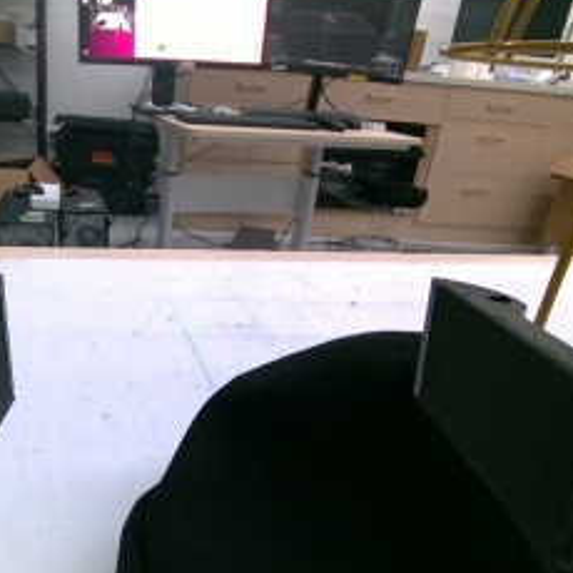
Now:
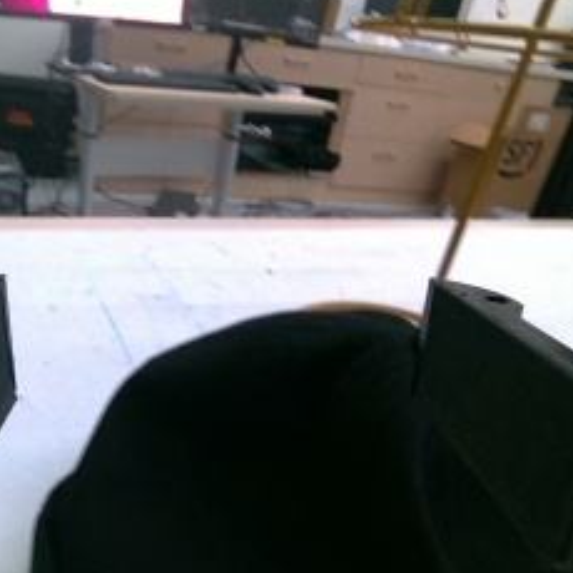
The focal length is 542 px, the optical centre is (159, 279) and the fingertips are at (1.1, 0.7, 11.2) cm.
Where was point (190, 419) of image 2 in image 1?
[277, 437]
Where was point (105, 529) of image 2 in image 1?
[192, 543]
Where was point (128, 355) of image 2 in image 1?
[209, 380]
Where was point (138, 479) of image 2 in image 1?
[224, 495]
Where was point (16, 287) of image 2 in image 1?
[100, 312]
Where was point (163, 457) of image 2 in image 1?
[250, 473]
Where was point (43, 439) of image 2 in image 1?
[128, 456]
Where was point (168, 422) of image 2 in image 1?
[255, 439]
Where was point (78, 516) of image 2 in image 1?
[162, 528]
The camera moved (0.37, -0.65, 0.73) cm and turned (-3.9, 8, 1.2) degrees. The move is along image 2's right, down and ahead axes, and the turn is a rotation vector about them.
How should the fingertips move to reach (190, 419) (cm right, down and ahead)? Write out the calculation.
In image 1: (277, 437)
Lens distortion: small
Corrected for the turn = (277, 437) rotated by (3.9, -8, -1.2) degrees = (201, 393)
Disparity in y = 393 - 419 = -26 px
Pixels from centre = 393 - 279 = 114 px
Depth = (focal length * move down - pixels from centre * move ahead) / disparity = (542 * (-0.65) - 114 * 0.73) / (-26) = (-352.3 - 83.22) / (-26) = -435.52 / (-26) = 16.8 cm
Right of the camera = (x - centre x) * depth / focal length = (190 - 159) * 16.8 / 542 = 1.0 cm
Down from the camera = (y - centre y) * depth / focal length = (419 - 279) * 16.8 / 542 = 4.3 cm
Offset = (right, down, depth) - fingertips = (1.0, 4.3, 16.8) - (1.1, 0.7, 11.2) = (-0.1, 3.6, 5.6) cm
Between the fingers? no
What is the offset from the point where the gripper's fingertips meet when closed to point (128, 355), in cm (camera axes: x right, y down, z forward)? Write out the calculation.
In image 1: (209, 380)
Lens distortion: small
Corrected for the turn = (209, 380) rotated by (3.9, -8, -1.2) degrees = (135, 342)
Disparity in y = 342 - 355 = -13 px
Pixels from centre = 342 - 279 = 63 px
Depth = (focal length * move down - pixels from centre * move ahead) / disparity = (542 * (-0.65) - 63 * 0.73) / (-13) = (-352.3 - 45.99) / (-13) = -398.29 / (-13) = 30.6 cm
Right of the camera = (x - centre x) * depth / focal length = (128 - 159) * 30.6 / 542 = -1.8 cm
Down from the camera = (y - centre y) * depth / focal length = (355 - 279) * 30.6 / 542 = 4.3 cm
Offset = (right, down, depth) - fingertips = (-1.8, 4.3, 30.6) - (1.1, 0.7, 11.2) = (-2.9, 3.6, 19.4) cm
Between the fingers? no
